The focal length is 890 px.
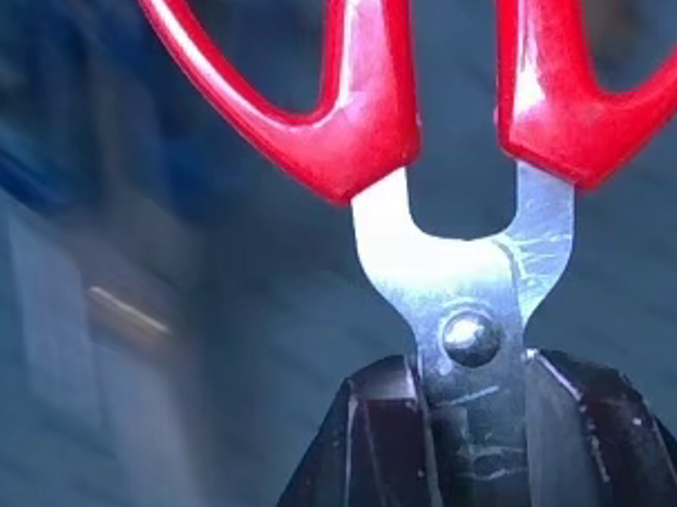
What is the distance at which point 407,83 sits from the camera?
0.323ft

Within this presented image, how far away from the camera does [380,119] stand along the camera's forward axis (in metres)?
0.10

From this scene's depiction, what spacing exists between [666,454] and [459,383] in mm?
28

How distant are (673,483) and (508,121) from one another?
0.04m

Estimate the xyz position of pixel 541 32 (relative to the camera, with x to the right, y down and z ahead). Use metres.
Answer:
(0.022, -0.024, 0.097)

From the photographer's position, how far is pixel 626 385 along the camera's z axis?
8.7 centimetres

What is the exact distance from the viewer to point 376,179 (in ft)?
0.33

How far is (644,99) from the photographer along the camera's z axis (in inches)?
3.87

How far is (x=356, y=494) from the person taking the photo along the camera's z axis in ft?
0.24

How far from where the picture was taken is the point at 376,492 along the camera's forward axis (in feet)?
0.24

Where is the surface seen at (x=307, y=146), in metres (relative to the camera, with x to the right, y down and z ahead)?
(-0.003, -0.012, 0.099)

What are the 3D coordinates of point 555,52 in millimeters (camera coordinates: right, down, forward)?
(24, -22, 97)

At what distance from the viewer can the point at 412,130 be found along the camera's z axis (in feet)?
0.33

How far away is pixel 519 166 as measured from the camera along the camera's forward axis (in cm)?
10.0
